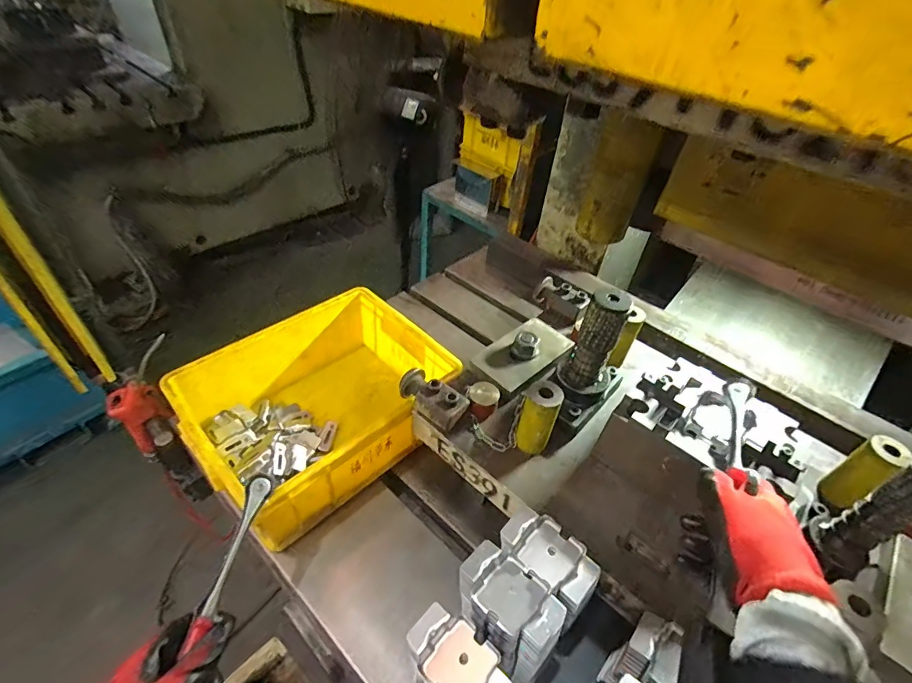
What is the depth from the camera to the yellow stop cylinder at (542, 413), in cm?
52.2
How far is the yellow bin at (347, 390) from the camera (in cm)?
66.3
